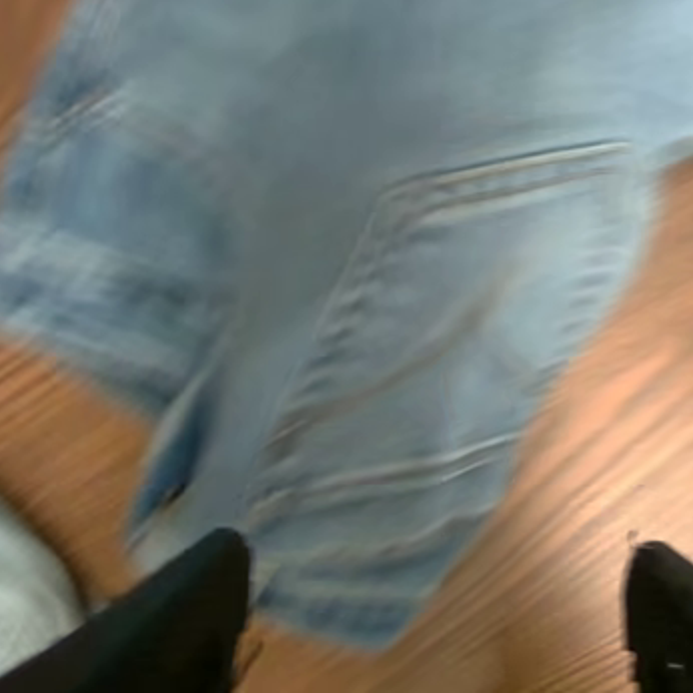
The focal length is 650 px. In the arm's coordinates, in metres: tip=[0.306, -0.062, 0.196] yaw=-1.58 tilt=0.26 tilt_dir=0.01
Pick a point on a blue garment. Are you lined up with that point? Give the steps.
Blue garment: pixel (313, 241)
Where the gripper would land: (444, 323)
Offset right in the image ~ -0.058 m
Offset up in the image ~ 0.035 m
Image right, in the arm's axes = (cos(yaw), sin(yaw)) = (cos(-1.58), sin(-1.58)) = (-0.009, -1.000)
Image up, in the arm's axes = (-sin(yaw), cos(yaw)) = (1.000, -0.009)
Move = offset right * image right + offset up * image up = -0.058 * (-0.009, -1.000) + 0.035 * (1.000, -0.009) = (0.036, 0.058) m
Goal = tip + move = (0.306, -0.062) + (0.036, 0.058) = (0.342, -0.004) m
Distance to move = sqrt(0.036**2 + 0.058**2) = 0.068 m
Lined up (within 0.02 m)? 0.068 >= 0.02, so no
